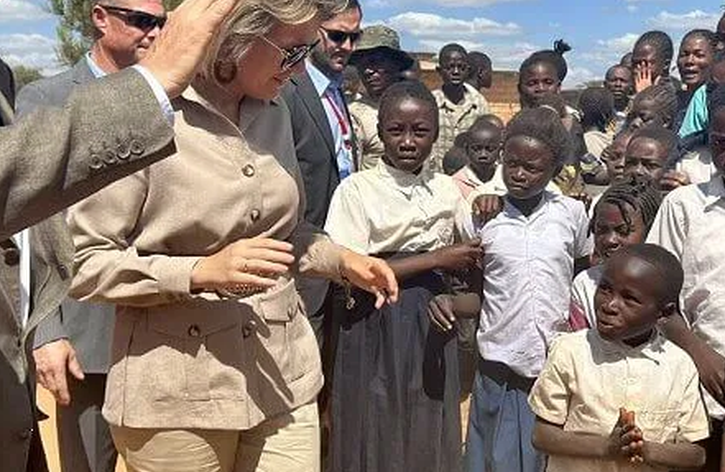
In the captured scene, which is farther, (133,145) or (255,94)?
(255,94)

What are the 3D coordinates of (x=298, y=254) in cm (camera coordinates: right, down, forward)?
(-18, 5, 258)

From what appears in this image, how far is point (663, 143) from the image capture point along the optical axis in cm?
427

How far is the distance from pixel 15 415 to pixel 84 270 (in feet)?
2.02

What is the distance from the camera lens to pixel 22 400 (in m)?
1.54

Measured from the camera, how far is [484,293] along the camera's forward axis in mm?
3488

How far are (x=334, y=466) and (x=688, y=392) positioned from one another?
1353 mm

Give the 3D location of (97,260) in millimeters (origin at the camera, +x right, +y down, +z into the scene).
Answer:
(-608, 56, 2105)

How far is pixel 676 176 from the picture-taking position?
3.62 meters

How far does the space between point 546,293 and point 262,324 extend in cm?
137

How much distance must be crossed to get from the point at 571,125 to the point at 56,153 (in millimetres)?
5908

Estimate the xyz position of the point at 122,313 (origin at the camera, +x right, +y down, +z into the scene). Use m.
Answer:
(-0.59, 0.19, 2.27)

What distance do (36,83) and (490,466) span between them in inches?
83.5

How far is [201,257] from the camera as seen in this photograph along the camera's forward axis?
84.0 inches

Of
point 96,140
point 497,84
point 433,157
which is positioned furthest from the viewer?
point 497,84

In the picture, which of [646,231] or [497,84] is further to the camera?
[497,84]

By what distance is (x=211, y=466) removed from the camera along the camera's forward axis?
227cm

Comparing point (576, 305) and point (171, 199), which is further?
point (576, 305)

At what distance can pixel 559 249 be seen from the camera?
3411 millimetres

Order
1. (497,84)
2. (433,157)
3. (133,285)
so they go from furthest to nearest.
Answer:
1. (497,84)
2. (433,157)
3. (133,285)

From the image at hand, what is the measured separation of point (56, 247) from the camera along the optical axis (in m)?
1.70

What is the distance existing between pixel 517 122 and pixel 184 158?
6.03 ft

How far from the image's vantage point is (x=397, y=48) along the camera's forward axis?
5906 millimetres
